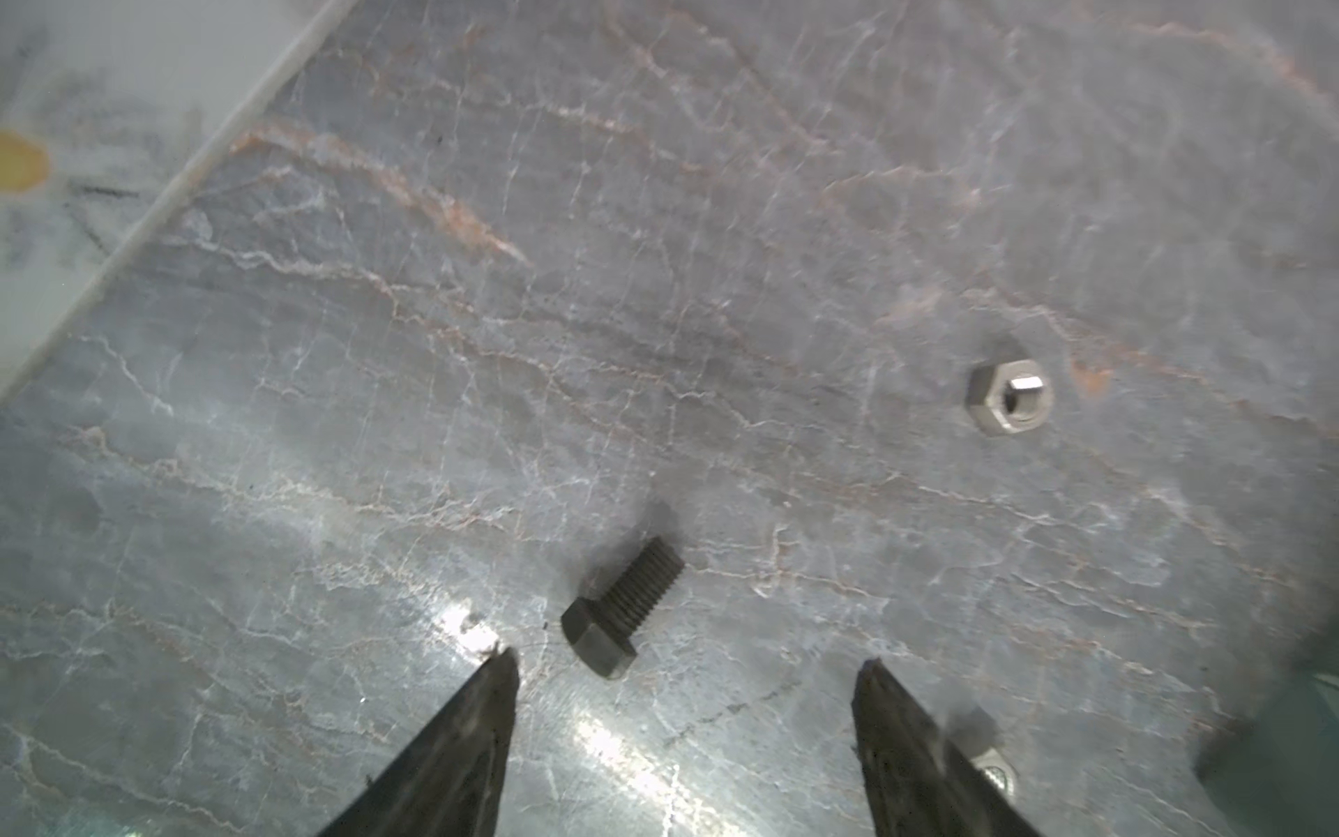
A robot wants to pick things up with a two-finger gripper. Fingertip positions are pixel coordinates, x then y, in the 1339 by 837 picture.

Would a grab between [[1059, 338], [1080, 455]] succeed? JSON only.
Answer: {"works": false, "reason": "misses"}

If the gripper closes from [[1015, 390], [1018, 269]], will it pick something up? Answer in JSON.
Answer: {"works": false, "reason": "finger_hits_object"}

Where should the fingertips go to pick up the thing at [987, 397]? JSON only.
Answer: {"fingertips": [[999, 333], [1003, 465]]}

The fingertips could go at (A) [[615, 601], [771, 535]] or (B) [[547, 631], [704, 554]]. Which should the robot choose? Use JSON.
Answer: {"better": "B", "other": "finger_hits_object"}

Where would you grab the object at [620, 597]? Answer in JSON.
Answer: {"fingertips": [[573, 547], [669, 654]]}

